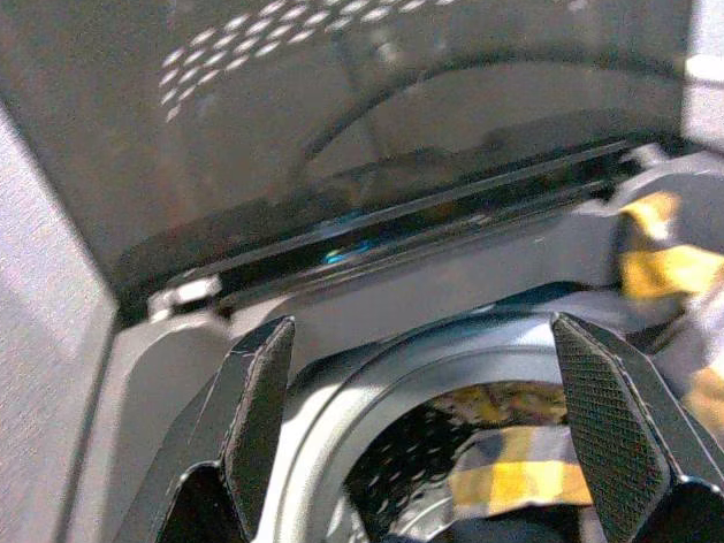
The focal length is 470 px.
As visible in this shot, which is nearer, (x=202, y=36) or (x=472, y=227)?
(x=202, y=36)

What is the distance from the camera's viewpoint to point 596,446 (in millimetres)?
88

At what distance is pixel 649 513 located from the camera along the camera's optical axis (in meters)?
0.070

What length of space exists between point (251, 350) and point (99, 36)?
0.231 meters

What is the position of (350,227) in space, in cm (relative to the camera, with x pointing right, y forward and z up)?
(-0.8, 32.5, 3.1)

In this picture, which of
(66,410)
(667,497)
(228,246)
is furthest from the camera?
(228,246)

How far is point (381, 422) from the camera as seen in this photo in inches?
18.46

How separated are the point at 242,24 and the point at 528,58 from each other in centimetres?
17.3

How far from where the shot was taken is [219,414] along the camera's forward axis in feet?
0.244

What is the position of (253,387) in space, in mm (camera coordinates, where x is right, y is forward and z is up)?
(-19, 81, -20)

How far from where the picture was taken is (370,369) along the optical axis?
1.421ft

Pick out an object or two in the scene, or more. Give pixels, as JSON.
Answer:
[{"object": "drum", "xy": [452, 456]}]

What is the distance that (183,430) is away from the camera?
0.238ft

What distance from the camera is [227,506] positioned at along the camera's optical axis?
0.072 metres

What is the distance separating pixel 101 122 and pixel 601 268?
1.129 feet

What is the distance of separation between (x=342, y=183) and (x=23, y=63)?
18.0 centimetres

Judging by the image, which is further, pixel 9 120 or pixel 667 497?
pixel 9 120

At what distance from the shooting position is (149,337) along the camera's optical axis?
0.280 metres
